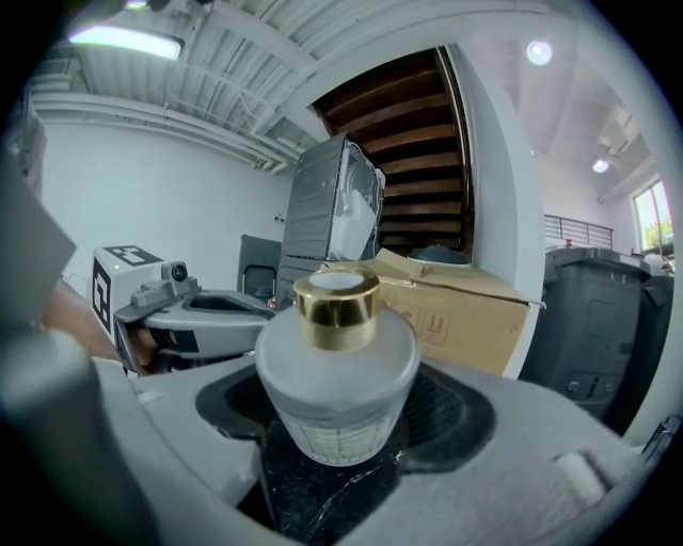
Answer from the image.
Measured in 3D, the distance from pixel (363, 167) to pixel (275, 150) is 1.77 metres.
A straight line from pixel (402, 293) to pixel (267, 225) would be 2.62 metres long.
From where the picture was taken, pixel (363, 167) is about 1.03 metres away.
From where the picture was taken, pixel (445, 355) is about 0.27 metres away.
